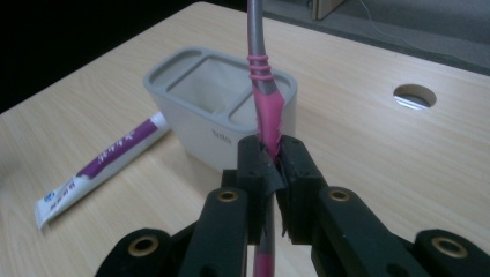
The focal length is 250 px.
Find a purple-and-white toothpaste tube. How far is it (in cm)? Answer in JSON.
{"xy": [133, 143], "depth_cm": 32.4}
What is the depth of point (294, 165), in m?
0.081
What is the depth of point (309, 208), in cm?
7.6
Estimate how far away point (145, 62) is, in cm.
48.4
